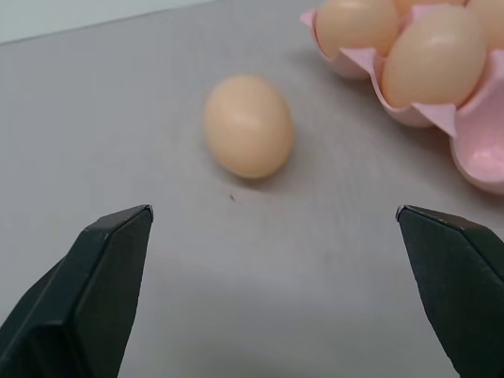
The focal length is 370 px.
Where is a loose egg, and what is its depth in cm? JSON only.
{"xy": [249, 127], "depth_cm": 15.0}
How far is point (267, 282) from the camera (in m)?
0.143
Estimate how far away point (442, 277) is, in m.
0.082
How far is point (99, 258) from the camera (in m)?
0.069
